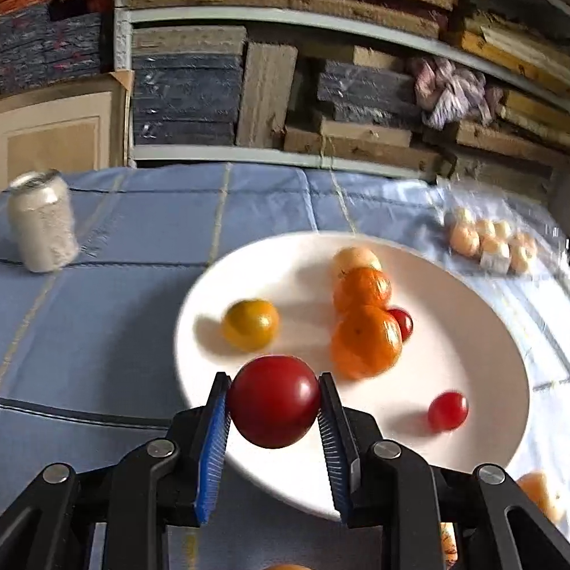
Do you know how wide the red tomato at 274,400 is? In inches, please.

1.2 in

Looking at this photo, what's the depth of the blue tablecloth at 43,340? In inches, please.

9.2 in

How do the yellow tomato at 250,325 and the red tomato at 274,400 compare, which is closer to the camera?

the red tomato

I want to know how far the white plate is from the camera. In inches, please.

9.4 in

